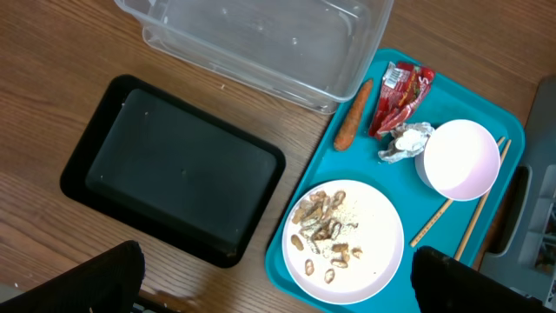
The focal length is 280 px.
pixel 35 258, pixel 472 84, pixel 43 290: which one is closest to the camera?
pixel 43 290

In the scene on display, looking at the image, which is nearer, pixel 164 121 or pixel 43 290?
pixel 43 290

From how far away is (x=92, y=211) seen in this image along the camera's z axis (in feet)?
1.353

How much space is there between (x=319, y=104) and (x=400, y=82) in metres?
0.136

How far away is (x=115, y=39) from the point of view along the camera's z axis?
1.386 ft

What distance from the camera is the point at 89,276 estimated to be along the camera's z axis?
0.069m

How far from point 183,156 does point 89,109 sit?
0.156 m

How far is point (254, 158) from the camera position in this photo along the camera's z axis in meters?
0.432

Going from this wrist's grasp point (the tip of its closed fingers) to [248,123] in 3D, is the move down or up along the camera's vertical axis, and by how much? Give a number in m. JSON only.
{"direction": "up", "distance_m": 0.085}

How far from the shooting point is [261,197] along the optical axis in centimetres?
43.2

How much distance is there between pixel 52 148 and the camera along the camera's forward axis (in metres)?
0.411

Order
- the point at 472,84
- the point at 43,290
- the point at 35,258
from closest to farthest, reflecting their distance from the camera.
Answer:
the point at 43,290, the point at 35,258, the point at 472,84

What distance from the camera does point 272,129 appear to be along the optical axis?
44.0 centimetres

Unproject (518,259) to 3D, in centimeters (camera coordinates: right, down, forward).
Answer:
(35.2, 15.0, 41.1)

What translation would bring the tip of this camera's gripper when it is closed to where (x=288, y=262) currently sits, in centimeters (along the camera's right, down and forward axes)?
(1.6, 12.4, 32.8)

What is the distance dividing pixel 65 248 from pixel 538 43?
0.827 metres

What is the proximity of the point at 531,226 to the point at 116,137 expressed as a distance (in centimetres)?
62.5

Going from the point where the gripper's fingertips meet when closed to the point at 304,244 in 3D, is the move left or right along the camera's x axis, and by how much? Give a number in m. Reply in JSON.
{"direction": "right", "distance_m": 0.040}

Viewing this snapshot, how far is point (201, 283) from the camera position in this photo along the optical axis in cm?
42.3

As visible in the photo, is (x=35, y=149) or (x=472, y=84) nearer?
(x=35, y=149)

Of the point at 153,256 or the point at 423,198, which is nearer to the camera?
the point at 153,256

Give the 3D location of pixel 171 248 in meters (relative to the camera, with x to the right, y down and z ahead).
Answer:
(-0.160, 0.136, 0.421)

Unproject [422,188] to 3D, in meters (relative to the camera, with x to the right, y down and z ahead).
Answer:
(0.232, 0.050, 0.454)

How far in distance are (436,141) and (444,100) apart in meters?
0.085

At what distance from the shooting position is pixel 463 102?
464mm

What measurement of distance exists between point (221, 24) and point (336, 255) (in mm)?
395

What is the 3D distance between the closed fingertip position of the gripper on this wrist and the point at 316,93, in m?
0.282
